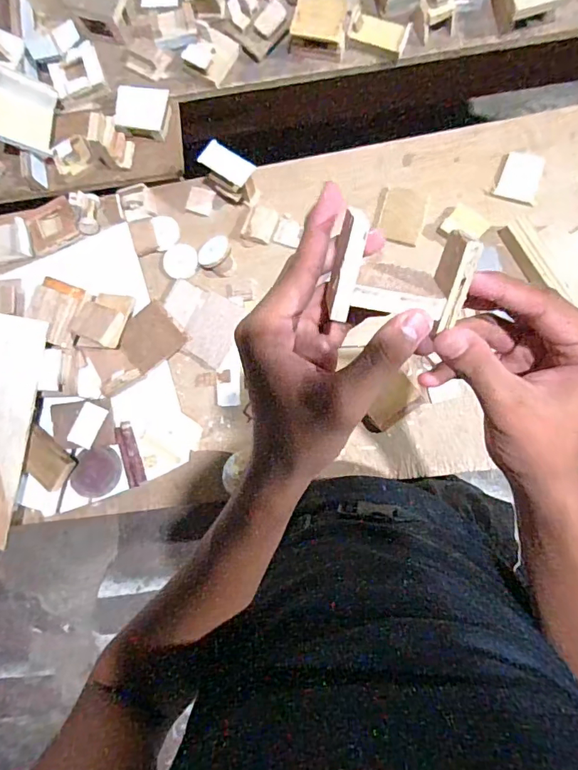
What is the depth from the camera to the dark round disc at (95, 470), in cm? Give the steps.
Edges: (93, 446), (93, 499)
Physical size across the view ≈ 8.3 cm
Apparent size = 499 − 446 = 53 px
Focal length ≈ 470 px
Distance = focal length × physical size ÷ apparent size = 470 × 8.3 ÷ 53 = 73.6 cm
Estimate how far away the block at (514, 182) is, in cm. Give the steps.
Edges: (527, 152), (511, 202)
Physical size across the view ≈ 8.0 cm
Apparent size = √((527 − 511)² + (202 − 152)²) = 52 px
Distance = focal length × physical size ÷ apparent size = 470 × 8.0 ÷ 52 = 72.3 cm
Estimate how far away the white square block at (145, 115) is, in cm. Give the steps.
Edges: (115, 108), (167, 115)
Physical size across the view ≈ 8.3 cm
Apparent size = √((167 − 115)² + (115 − 108)²) = 52 px
Distance = focal length × physical size ÷ apparent size = 470 × 8.3 ÷ 52 = 75.0 cm
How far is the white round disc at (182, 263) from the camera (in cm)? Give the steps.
Edges: (180, 243), (180, 279)
Physical size across the view ≈ 5.9 cm
Apparent size = 279 − 243 = 36 px
Distance = focal length × physical size ÷ apparent size = 470 × 5.9 ÷ 36 = 77.0 cm
